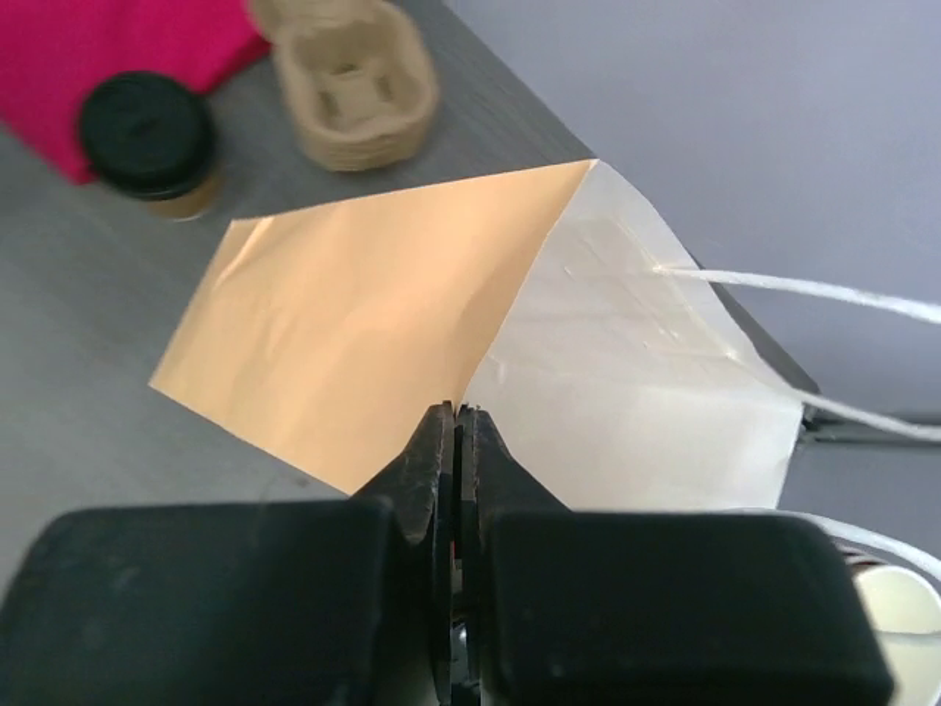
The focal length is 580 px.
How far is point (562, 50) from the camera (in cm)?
50.6
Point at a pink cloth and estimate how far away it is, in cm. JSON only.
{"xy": [61, 44], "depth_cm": 44.0}
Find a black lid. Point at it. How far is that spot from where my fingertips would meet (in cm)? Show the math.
Where the fingertips would meet: at (461, 422), depth ≈ 14.9 cm
Black lid: at (144, 125), depth ≈ 37.5 cm
Forward = object depth − fingertip depth = 37.5 − 14.9 = 22.6 cm
Right of the fingertips ≈ -21.3 cm
Down from the fingertips ≈ -16.7 cm
Distance = √(forward² + right² + down²) = √(22.6² + (-21.3)² + (-16.7)²) = 35.3 cm
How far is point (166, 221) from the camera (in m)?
0.468
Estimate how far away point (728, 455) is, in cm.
29.3
